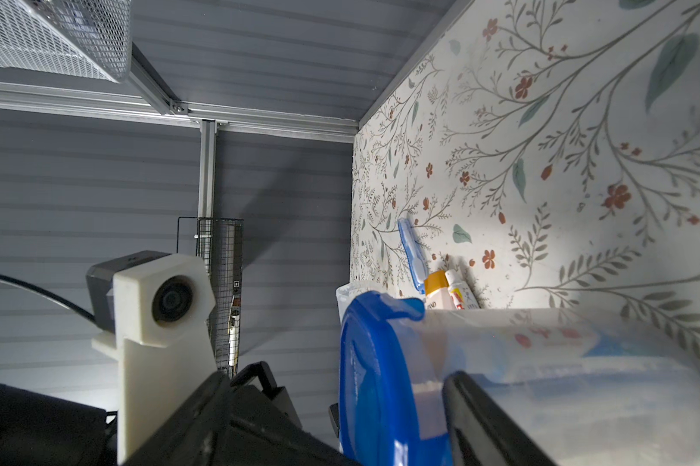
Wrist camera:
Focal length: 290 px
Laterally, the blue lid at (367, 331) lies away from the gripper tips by 0.009 m to the right.
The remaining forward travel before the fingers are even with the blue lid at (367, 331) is 0.020 m.
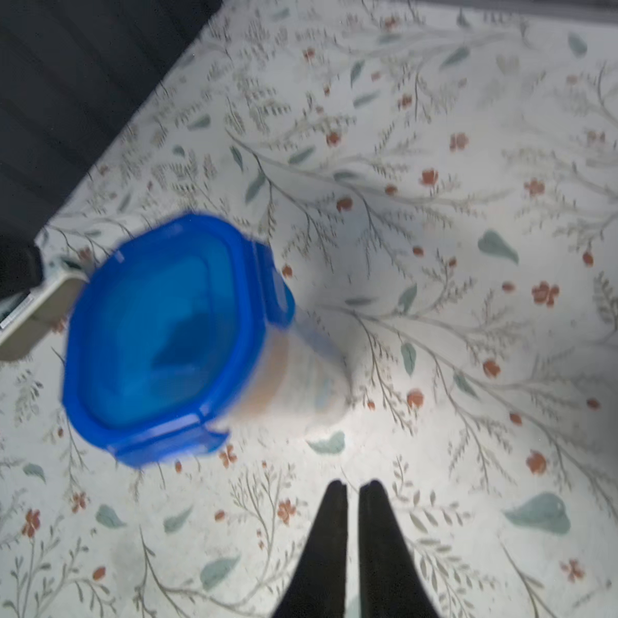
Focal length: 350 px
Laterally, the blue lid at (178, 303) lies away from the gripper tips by 0.069 m to the left.
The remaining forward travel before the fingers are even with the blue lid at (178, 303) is 0.054 m.
